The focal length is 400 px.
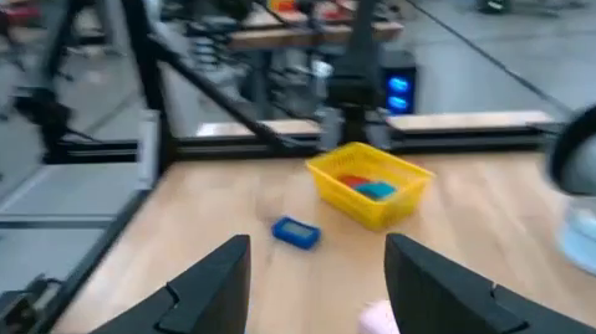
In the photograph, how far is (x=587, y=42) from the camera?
4093 millimetres

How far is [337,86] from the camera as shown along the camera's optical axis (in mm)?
694

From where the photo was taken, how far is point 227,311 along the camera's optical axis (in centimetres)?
7.6

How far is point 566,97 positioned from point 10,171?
3938 mm

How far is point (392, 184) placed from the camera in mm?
626

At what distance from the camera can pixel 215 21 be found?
6.939 ft

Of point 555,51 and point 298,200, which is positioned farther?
point 555,51

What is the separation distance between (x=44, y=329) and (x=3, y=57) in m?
4.55

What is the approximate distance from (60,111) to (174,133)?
22.8 cm

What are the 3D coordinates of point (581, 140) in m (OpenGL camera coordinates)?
(0.314, 0.029, -0.456)

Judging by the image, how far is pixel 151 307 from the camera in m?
0.06

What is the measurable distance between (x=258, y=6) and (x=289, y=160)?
1771 millimetres

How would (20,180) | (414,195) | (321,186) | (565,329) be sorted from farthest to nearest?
(20,180) → (321,186) → (414,195) → (565,329)

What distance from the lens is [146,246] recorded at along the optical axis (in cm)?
56.1

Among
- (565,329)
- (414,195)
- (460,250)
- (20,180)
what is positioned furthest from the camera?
(20,180)

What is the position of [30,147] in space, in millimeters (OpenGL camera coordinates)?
(-2083, 155, -3061)

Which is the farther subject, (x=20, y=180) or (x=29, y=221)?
(x=20, y=180)

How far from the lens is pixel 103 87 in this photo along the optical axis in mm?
4096

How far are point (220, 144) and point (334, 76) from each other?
0.871ft

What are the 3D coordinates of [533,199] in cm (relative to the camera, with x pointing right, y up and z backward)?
(34.5, -4.8, -59.9)

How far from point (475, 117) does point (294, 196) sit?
474 millimetres

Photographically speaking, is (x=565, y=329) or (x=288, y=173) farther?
(x=288, y=173)

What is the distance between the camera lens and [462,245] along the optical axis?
519 mm
